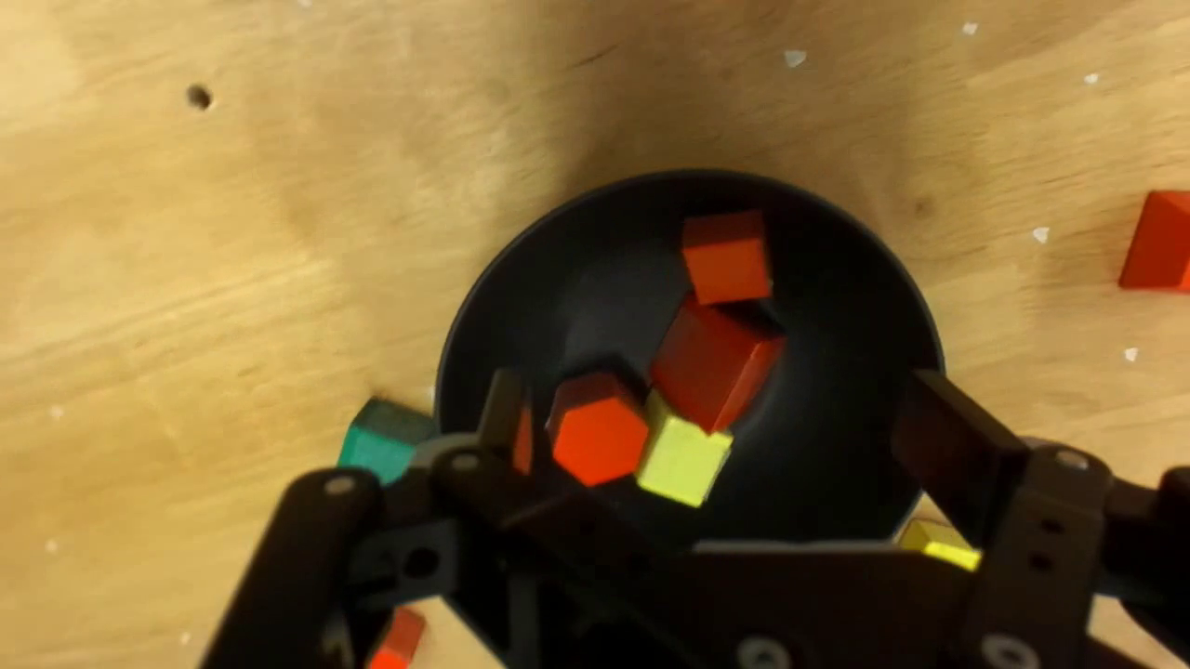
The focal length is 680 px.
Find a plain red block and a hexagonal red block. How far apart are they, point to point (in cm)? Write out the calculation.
Plain red block: at (730, 273), depth ≈ 25.3 cm
Hexagonal red block: at (600, 442), depth ≈ 26.9 cm
Gap in the image plane ≈ 8.1 cm
Depth gap = 26.9 - 25.3 = 1.6 cm
Total distance = √(gap in the image plane² + depth gap²) = √(8.1² + 1.6²) = 8.3 cm
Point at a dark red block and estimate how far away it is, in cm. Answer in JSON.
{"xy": [698, 362], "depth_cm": 27.0}
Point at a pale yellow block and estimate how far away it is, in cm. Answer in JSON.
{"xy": [686, 461], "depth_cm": 27.3}
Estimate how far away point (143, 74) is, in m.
0.26
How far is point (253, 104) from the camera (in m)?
0.26
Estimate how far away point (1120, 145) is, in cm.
26.1
